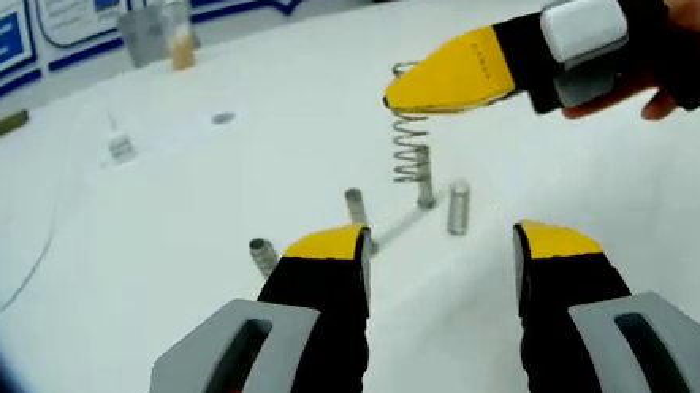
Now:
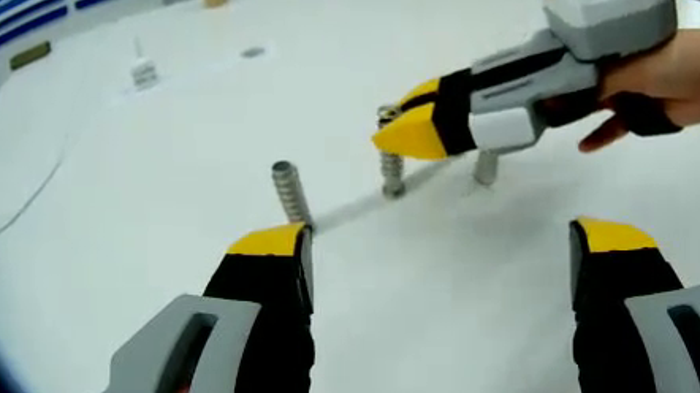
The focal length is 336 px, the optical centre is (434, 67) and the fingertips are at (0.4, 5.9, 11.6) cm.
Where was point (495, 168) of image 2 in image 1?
[466, 216]
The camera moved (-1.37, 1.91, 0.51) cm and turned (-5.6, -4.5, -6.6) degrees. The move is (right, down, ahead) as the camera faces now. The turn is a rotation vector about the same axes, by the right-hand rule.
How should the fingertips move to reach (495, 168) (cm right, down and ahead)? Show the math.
In image 1: (466, 216)
Lens distortion: too large to triangulate
Depth by eye ≈ 24.4 cm
Right of the camera ≈ 4.6 cm
Down from the camera ≈ 7.6 cm
Offset = (right, down, depth) − fingertips = (4.6, 7.6, 24.4) − (0.4, 5.9, 11.6) = (4.2, 1.7, 12.8) cm
Between the fingers? no
